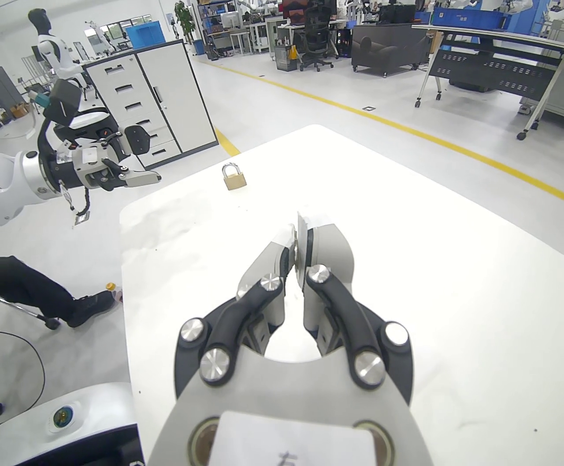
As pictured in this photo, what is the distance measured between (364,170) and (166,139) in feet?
6.996

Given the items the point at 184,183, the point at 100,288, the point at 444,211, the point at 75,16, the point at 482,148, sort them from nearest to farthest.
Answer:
the point at 444,211, the point at 184,183, the point at 100,288, the point at 482,148, the point at 75,16

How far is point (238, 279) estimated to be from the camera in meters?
0.328

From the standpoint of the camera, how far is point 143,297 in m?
0.331

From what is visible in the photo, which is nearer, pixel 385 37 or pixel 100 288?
pixel 100 288

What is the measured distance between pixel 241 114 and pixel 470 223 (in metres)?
2.943

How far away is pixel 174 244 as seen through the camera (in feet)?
1.316

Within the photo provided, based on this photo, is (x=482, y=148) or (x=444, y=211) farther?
(x=482, y=148)

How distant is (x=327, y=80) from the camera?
3289mm

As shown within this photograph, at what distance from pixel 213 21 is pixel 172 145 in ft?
14.894

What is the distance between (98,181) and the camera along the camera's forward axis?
31.6 cm

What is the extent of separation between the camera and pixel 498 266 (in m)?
0.281

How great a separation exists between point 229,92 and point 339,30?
243.9 cm

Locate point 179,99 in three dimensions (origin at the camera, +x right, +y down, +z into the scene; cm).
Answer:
(-95.1, -111.0, 188.9)

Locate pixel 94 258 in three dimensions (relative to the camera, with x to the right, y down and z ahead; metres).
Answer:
(-1.318, 0.264, 1.393)

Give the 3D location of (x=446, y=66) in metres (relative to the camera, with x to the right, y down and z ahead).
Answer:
(1.576, -1.485, 1.910)

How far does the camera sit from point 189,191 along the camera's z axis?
0.515 meters

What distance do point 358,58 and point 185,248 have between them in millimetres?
4113

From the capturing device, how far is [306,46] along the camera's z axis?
11.964ft

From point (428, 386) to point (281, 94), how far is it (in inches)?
139.80

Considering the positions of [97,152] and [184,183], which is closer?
[97,152]

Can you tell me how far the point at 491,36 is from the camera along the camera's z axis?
156.7 centimetres

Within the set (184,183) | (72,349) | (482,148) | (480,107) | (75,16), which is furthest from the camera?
(75,16)
